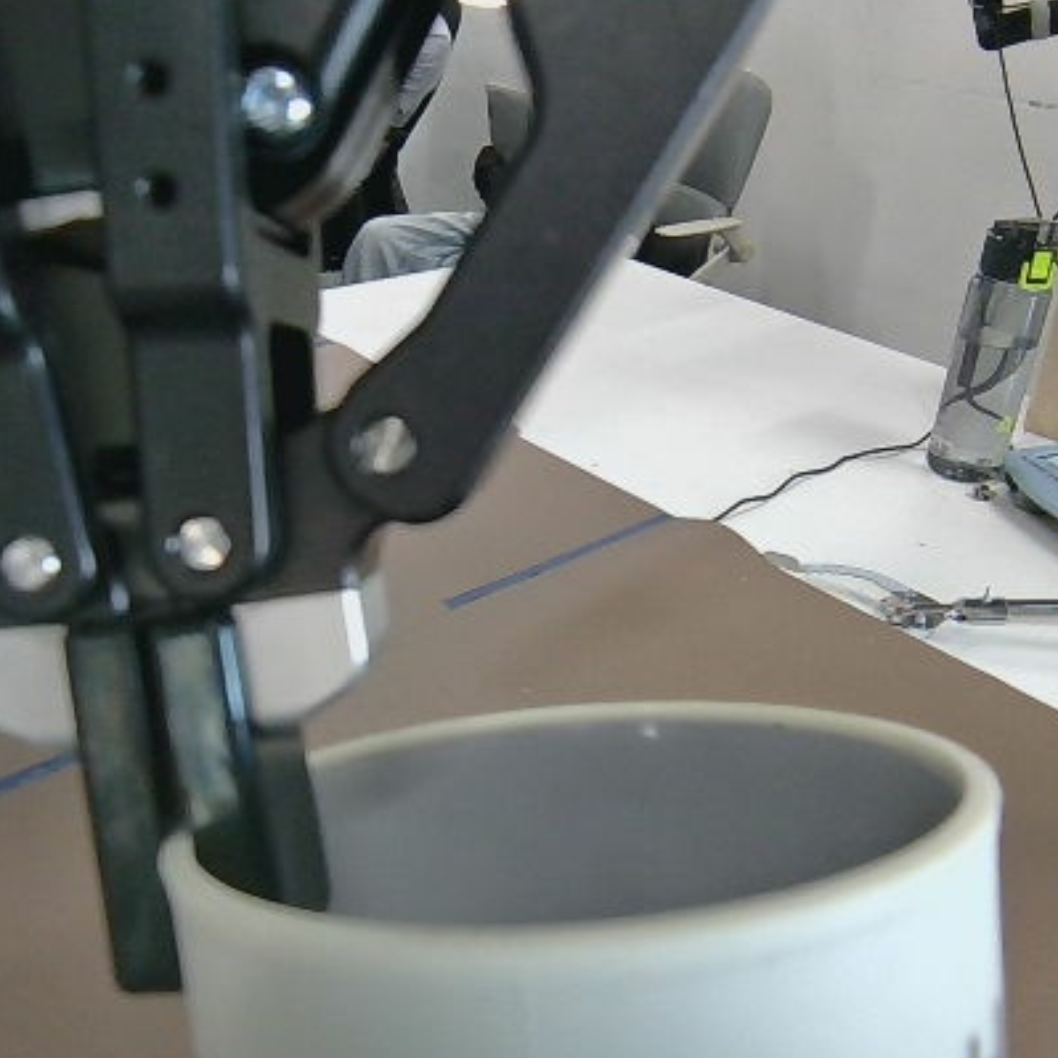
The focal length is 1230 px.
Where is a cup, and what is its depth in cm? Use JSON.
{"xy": [645, 958], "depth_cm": 9.6}
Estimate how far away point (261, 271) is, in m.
0.112
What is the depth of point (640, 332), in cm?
145.5
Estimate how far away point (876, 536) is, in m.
1.031
